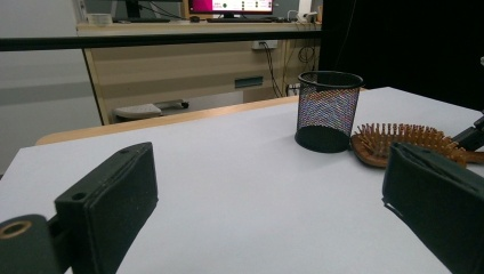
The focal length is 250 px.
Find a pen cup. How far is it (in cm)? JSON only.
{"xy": [328, 88], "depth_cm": 31.0}
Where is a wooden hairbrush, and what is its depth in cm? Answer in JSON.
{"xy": [372, 140], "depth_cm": 33.3}
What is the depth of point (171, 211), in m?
0.25
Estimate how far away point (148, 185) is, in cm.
8.5
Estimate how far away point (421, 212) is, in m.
0.07
